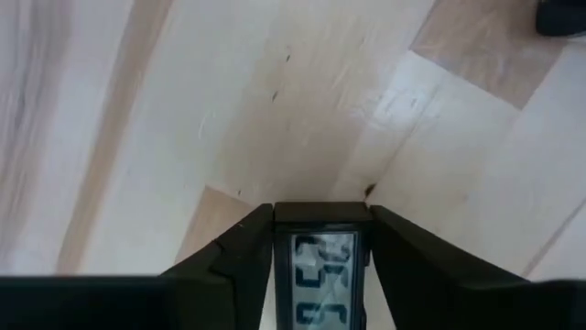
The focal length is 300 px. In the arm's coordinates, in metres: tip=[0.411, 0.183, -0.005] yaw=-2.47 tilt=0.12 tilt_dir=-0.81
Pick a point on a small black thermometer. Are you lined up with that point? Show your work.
Small black thermometer: pixel (322, 251)
Spot straight below the gripper: (322, 217)
Gap right in the image ≈ -0.001 m
Gap up in the image ≈ -0.006 m
Image right, in the arm's axes = (cos(yaw), sin(yaw)) = (cos(-2.47), sin(-2.47)) = (-0.783, -0.622)
Image up, in the arm's axes = (-sin(yaw), cos(yaw)) = (0.622, -0.783)
Move = gap right × image right + gap up × image up = -0.001 × (-0.783, -0.622) + (-0.006) × (0.622, -0.783) = (-0.003, 0.005) m
New position = tip + move = (0.411, 0.183) + (-0.003, 0.005) = (0.408, 0.188) m
Length of the move = √((-0.003)² + 0.005²) = 0.006 m
Lined up (within 0.02 m)? 0.006 < 0.02, so yes
